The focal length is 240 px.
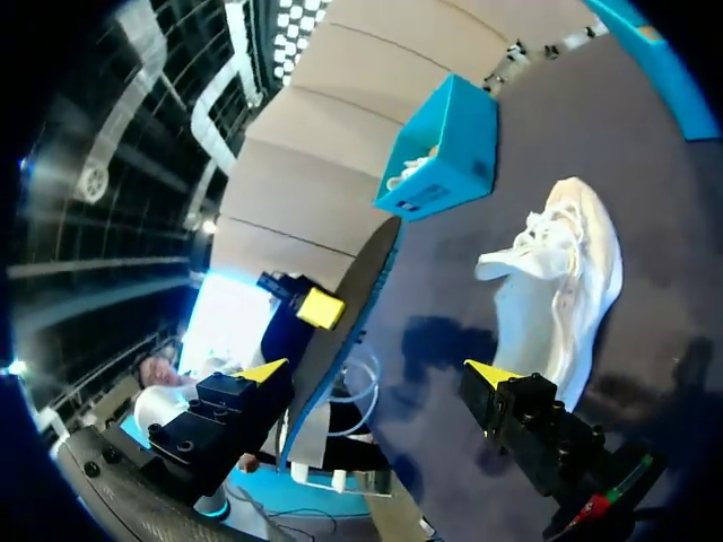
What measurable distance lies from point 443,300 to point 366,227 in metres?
1.531

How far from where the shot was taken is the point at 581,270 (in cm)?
15.1

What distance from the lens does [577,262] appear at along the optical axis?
149mm

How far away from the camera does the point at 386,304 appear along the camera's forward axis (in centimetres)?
76.0

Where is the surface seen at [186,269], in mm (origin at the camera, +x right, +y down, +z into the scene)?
(-5056, -229, 4839)

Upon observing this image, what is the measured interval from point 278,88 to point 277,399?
282.11 inches

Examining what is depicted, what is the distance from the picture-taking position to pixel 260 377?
0.079 meters

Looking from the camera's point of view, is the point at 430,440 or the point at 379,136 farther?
the point at 379,136

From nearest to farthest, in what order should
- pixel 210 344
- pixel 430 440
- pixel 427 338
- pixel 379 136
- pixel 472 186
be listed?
pixel 430 440
pixel 472 186
pixel 427 338
pixel 210 344
pixel 379 136

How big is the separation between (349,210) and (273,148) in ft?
2.693

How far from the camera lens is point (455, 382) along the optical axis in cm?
37.1

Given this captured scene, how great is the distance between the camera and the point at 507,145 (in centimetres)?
38.7

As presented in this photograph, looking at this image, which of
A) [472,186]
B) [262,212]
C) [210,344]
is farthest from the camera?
[262,212]

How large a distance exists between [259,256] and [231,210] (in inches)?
18.53

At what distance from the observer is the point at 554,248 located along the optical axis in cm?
16.2

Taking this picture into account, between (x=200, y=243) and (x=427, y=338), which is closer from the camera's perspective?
(x=427, y=338)

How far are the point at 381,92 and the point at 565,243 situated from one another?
2379 millimetres

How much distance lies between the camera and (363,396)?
704mm

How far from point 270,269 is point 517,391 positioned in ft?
6.661

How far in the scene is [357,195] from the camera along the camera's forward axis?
182.4 cm

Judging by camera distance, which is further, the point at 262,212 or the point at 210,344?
the point at 262,212

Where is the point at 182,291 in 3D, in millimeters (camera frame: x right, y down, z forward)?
(-5224, 375, 4801)

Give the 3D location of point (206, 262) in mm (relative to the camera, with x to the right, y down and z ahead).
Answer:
(-4476, -403, 5056)
